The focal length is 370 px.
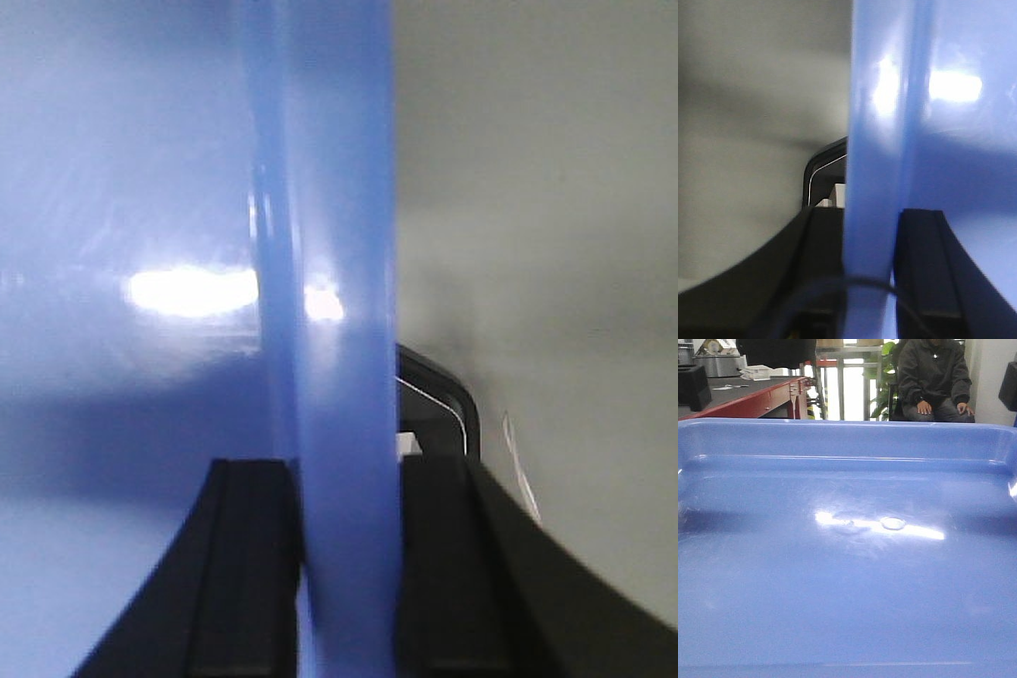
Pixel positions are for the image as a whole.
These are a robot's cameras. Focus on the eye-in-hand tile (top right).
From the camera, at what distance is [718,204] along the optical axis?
987 mm

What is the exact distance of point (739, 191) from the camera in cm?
97.7

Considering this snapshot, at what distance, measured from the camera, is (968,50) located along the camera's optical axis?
12.3cm

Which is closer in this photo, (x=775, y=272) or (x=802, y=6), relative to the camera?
(x=775, y=272)

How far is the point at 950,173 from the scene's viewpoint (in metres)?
0.14

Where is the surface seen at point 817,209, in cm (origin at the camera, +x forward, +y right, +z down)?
(10.7, -0.9, 1.1)

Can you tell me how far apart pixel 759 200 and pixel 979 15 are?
3.030 feet

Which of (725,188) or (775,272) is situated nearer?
(775,272)

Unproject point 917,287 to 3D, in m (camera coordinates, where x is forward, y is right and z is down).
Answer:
(0.076, 0.014, 0.024)

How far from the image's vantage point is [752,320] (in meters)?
0.06

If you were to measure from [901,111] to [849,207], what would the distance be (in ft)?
0.09

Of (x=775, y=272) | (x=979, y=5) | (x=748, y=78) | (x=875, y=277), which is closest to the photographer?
(x=775, y=272)

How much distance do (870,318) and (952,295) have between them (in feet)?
0.11

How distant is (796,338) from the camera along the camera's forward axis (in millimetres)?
73

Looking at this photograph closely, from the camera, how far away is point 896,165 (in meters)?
0.10

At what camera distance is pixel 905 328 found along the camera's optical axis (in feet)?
0.28

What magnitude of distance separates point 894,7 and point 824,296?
6.5 centimetres

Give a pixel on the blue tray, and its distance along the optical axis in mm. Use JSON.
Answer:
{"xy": [1010, 103], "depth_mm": 127}
